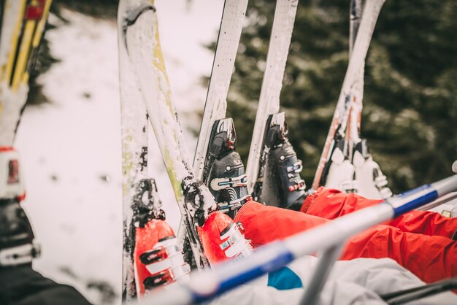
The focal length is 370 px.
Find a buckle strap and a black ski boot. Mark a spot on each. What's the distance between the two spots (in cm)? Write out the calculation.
Buckle strap: pixel (228, 182), depth ≈ 102.9 cm
Black ski boot: pixel (225, 168), depth ≈ 103.7 cm
Gap across the image ≈ 3.9 cm
Depth gap = 103.7 - 102.9 = 0.8 cm
Straight-line distance = √(gap across the image² + depth gap²) = √(3.9² + 0.8²) = 4.0 cm
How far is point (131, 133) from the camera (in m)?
0.916
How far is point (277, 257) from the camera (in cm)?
55.9
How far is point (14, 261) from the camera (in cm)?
71.5
